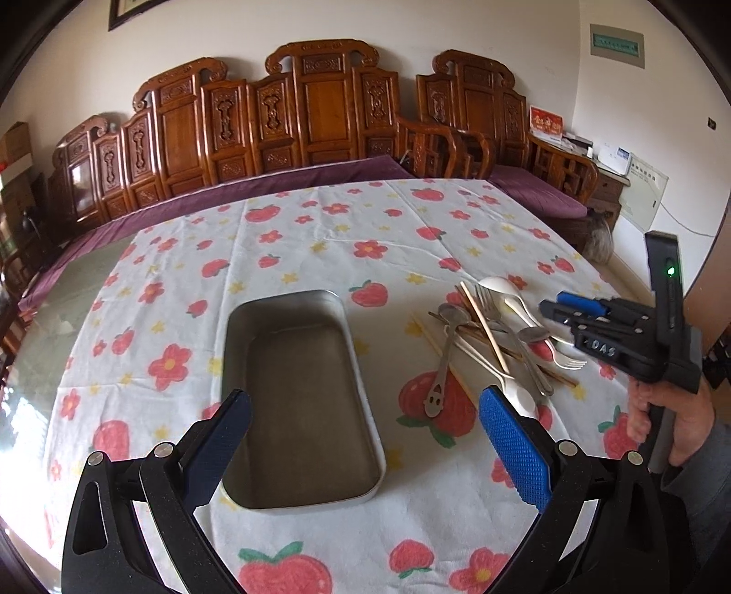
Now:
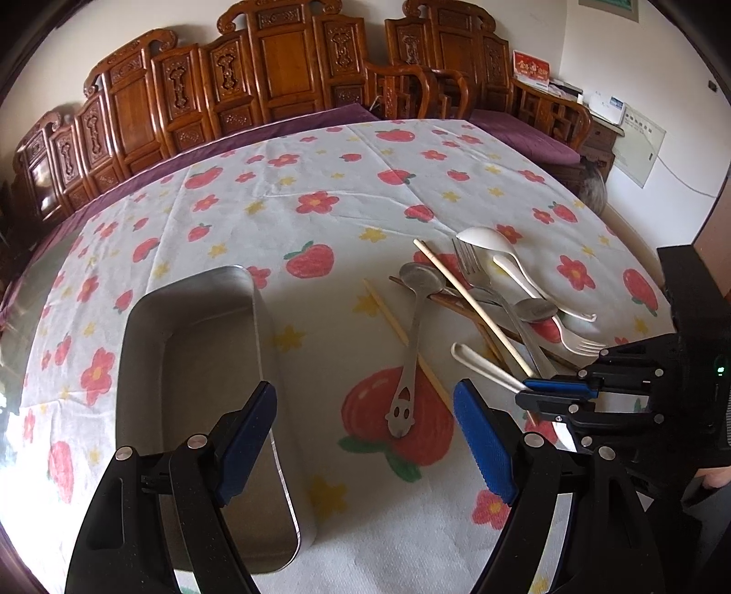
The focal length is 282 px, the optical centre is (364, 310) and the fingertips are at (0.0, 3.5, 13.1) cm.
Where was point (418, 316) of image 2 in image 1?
[449, 339]
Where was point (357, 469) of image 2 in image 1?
[410, 437]
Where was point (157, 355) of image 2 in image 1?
[243, 354]
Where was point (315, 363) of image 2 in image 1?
[378, 366]
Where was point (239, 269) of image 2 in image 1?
[329, 293]
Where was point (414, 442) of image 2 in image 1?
[449, 420]
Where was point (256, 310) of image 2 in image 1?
[347, 325]
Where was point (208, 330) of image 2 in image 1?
[289, 338]
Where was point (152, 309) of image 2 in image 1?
[246, 316]
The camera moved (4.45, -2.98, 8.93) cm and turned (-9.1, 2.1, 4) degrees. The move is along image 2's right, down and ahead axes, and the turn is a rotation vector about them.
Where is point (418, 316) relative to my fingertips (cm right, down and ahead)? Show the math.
Match in image 1: (449, 339)
Lens distortion: small
Corrected for the turn = (449, 339) rotated by (9.1, -2.1, -4) degrees = (438, 288)
Shift in y = 288 - 316 = -28 px
Pixels from centre = 288 - 310 = -22 px
Depth = (focal length · move down - pixels from centre · move ahead) / shift = (282 · (-2.98) - (-22) · 8.93) / (-28) = (-840.36 - (-196.46)) / (-28) = -643.9 / (-28) = 23.0 cm
Right of the camera = (x - centre x) · depth / focal length = (418 - 364) · 23.0 / 282 = 4.4 cm
Down from the camera = (y - centre y) · depth / focal length = (316 - 310) · 23.0 / 282 = 0.5 cm
From the fingertips = (right, down, depth) - fingertips = (4.4, 0.5, 23.0) - (0.0, 3.5, 13.1) = (4.4, -3.0, 9.9) cm
Between the fingers? no
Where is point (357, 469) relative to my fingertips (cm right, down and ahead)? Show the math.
Match in image 1: (410, 437)
Lens distortion: large, but it has little effect on this depth
Corrected for the turn = (410, 437) rotated by (9.1, -2.1, -4) degrees = (404, 383)
Shift in y = 383 - 469 = -86 px
Pixels from centre = 383 - 310 = 73 px
Depth = (focal length · move down - pixels from centre · move ahead) / shift = (282 · (-2.98) - 73 · 8.93) / (-86) = (-840.36 - 651.89) / (-86) = -1492.25 / (-86) = 17.4 cm
Right of the camera ≈ -0.5 cm
Down from the camera ≈ 11.1 cm
From the fingertips = (right, down, depth) - fingertips = (-0.5, 11.1, 17.4) - (0.0, 3.5, 13.1) = (-0.5, 7.6, 4.3) cm
Between the fingers? no
